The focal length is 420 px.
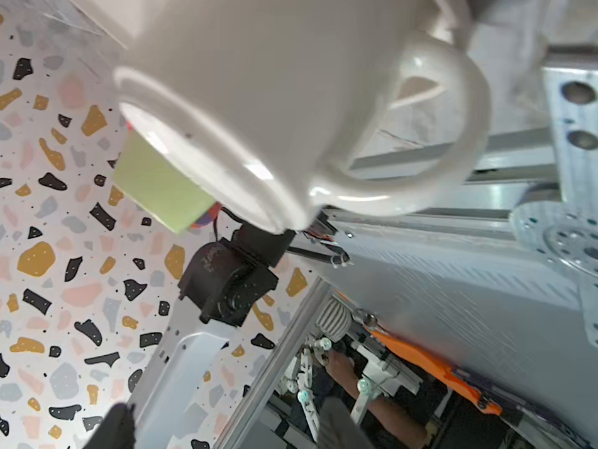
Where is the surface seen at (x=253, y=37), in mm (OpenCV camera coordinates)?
(-13, -47, 109)

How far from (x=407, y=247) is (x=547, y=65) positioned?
0.244 meters

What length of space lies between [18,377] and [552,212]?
2.833 ft

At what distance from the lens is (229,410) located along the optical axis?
0.874 meters

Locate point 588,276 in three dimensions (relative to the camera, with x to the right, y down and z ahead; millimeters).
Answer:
(125, 20, 217)

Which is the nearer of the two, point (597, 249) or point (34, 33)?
point (597, 249)

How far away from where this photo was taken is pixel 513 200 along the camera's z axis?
8.66 inches

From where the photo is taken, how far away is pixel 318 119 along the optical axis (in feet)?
0.379

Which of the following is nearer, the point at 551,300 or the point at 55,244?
the point at 551,300

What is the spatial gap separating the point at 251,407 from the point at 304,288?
24.4 cm

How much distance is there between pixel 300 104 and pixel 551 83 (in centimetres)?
7.9

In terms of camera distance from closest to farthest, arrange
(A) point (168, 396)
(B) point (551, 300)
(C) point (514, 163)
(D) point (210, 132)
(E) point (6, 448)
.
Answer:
1. (D) point (210, 132)
2. (C) point (514, 163)
3. (B) point (551, 300)
4. (A) point (168, 396)
5. (E) point (6, 448)

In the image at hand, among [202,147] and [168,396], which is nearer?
[202,147]

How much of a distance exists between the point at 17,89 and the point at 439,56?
0.801m

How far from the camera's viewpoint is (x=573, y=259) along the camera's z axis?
0.706 ft

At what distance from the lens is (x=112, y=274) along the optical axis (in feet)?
2.544

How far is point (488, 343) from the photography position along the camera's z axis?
49.2 cm

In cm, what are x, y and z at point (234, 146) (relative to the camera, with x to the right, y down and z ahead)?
(-1.7, -1.9, 10.7)

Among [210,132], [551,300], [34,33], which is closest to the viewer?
[210,132]

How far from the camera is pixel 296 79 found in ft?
0.366

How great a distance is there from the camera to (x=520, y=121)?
170mm

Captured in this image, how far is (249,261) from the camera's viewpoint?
0.495 metres

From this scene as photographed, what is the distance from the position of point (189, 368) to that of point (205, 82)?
431 millimetres
